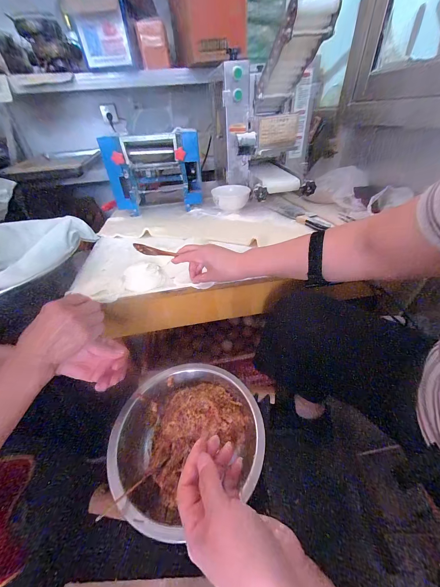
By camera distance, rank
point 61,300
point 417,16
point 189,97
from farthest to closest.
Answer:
point 189,97 > point 417,16 > point 61,300

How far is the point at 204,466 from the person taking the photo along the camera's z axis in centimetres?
22.2

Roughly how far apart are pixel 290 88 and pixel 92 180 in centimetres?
91.8

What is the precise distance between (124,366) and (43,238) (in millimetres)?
474

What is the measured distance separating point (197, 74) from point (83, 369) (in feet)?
3.85

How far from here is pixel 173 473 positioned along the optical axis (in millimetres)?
396

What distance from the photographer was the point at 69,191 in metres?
1.07

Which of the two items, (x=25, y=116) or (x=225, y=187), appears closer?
(x=225, y=187)

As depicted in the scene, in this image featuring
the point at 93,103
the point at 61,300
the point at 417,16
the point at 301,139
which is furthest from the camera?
the point at 93,103

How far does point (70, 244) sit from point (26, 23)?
1.03m

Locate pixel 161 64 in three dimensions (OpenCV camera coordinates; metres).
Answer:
(-0.253, -0.990, 0.971)

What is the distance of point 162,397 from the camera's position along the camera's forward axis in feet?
1.63

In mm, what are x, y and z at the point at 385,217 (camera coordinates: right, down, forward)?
(227, -104, 307)

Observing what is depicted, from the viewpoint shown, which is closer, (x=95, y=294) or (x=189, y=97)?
(x=95, y=294)

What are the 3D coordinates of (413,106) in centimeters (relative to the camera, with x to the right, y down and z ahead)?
(49.0, -47.2, 56.7)

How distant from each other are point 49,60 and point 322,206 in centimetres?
120.7

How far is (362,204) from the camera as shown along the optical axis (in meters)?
0.69

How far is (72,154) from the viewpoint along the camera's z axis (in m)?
1.30

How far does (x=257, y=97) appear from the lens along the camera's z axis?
2.283 ft

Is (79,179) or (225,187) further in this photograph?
(79,179)

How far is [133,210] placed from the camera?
0.85 meters

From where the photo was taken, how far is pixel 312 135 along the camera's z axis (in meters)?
0.91

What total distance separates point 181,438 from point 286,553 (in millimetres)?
296
